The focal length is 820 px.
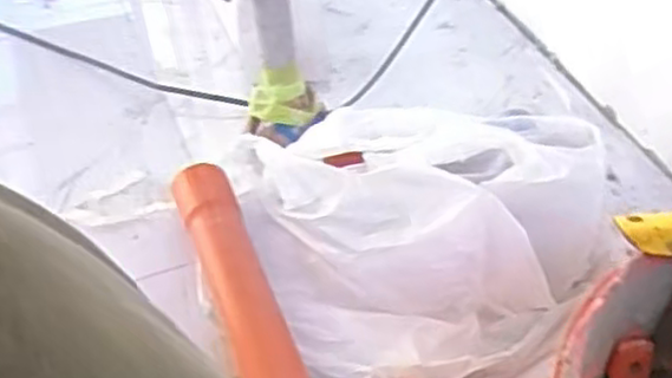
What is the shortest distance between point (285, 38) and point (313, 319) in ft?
1.22

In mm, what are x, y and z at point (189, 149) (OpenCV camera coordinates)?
(-188, -50, 1097)

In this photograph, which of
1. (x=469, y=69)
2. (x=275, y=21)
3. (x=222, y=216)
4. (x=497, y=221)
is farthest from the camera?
(x=469, y=69)

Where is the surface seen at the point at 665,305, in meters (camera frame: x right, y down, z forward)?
(0.221, 0.078, 0.528)

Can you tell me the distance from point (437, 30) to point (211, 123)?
38.0cm

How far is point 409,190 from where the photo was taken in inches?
31.85

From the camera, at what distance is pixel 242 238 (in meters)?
0.87

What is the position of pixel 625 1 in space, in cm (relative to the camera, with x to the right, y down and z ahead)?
(43.3, -28.0, 120.6)

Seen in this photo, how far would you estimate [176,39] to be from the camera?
1310mm

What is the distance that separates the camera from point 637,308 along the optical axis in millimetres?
506

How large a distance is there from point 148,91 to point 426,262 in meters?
0.52

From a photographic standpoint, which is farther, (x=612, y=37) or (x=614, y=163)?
(x=612, y=37)

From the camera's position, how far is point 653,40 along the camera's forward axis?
122.9cm

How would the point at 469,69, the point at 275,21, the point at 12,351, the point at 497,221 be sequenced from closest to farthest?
the point at 12,351, the point at 497,221, the point at 275,21, the point at 469,69

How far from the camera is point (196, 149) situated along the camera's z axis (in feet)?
3.61

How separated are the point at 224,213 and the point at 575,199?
366mm

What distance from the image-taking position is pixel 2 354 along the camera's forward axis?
15.2cm

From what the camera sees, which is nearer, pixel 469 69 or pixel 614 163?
pixel 614 163

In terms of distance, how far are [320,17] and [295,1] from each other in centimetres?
4.4

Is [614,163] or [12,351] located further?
[614,163]

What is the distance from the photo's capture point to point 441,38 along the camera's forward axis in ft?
4.07

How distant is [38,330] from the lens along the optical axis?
6.41 inches

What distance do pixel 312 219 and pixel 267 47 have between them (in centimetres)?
25.7
